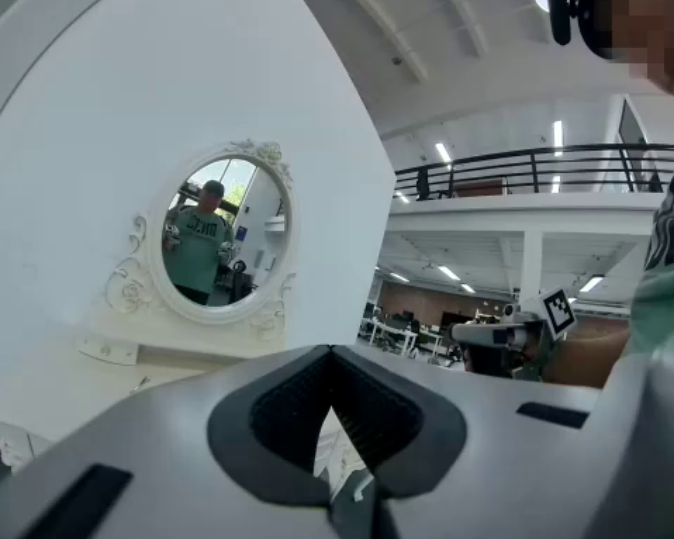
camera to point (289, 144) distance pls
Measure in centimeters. Its depth is about 76.7 centimeters.
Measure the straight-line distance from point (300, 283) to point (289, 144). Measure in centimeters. Around 59.6 centimeters, point to point.
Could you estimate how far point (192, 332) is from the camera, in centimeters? Roughly 62.5 centimeters from the viewpoint.
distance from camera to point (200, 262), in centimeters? Point (200, 262) sits about 65.4 centimeters away.
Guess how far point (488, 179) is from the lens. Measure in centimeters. 265.1 centimeters or so.
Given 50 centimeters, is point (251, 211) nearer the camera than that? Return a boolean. false
